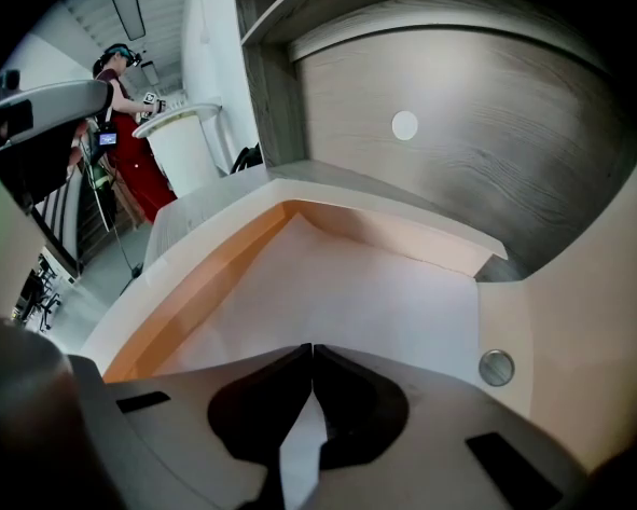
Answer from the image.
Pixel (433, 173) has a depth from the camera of 22.2 cm.
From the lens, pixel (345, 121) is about 29.7 cm away.
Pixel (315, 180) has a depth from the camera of 33.0 cm.
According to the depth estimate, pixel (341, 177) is 33.5 cm from the camera.
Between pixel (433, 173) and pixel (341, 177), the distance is 18.2 cm.
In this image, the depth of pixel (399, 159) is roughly 25.8 cm.
